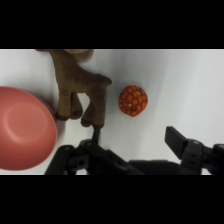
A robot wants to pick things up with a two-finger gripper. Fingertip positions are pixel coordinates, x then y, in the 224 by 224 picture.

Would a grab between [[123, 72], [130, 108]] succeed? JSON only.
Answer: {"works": false, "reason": "finger_hits_object"}

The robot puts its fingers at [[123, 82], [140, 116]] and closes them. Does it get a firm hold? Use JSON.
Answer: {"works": true}

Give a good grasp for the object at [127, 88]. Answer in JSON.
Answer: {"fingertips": [[128, 83], [136, 116]]}

